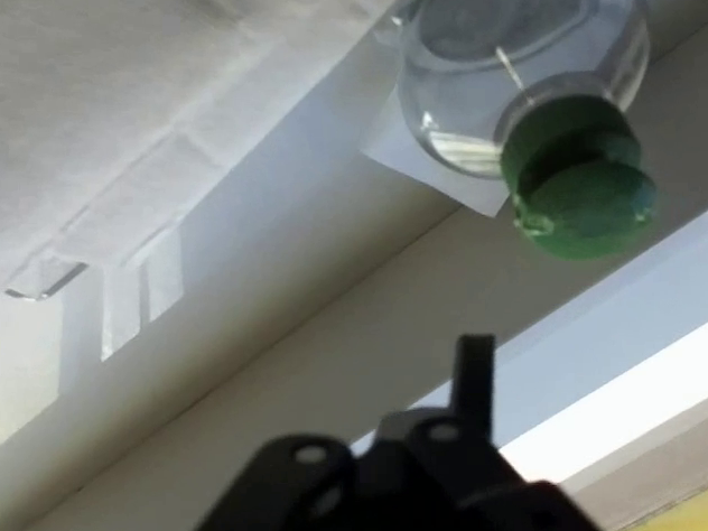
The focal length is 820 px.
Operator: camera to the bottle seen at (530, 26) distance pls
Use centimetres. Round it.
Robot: 19 centimetres
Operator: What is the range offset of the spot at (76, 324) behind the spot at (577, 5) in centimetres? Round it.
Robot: 32 centimetres
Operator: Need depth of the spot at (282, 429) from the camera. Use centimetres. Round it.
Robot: 52 centimetres
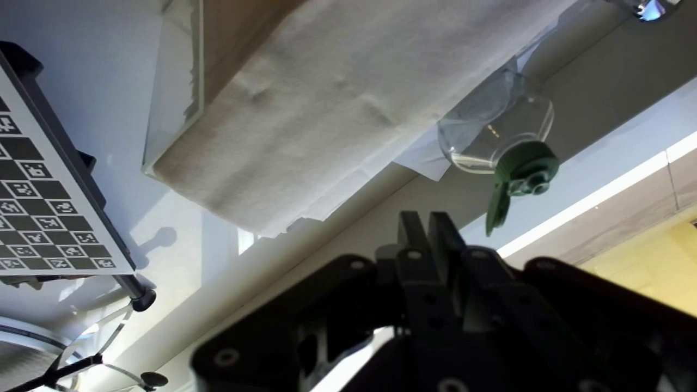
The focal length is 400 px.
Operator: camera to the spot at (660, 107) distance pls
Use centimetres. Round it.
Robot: 38 centimetres
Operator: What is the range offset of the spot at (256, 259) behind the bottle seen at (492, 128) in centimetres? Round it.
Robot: 36 centimetres
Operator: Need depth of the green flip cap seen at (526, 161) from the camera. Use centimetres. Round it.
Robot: 20 centimetres
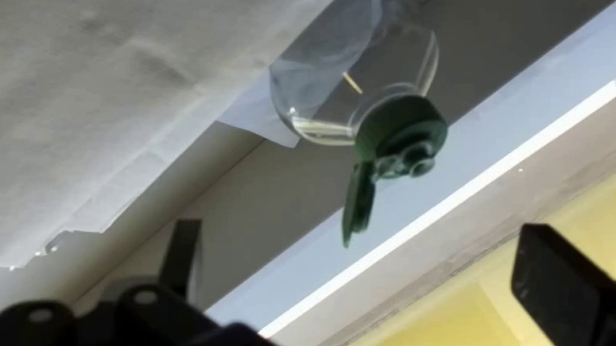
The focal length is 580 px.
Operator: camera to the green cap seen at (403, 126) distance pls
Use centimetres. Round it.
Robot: 20 centimetres
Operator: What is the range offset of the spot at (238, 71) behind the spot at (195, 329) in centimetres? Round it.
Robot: 9 centimetres
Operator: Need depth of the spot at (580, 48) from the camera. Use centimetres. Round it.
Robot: 42 centimetres
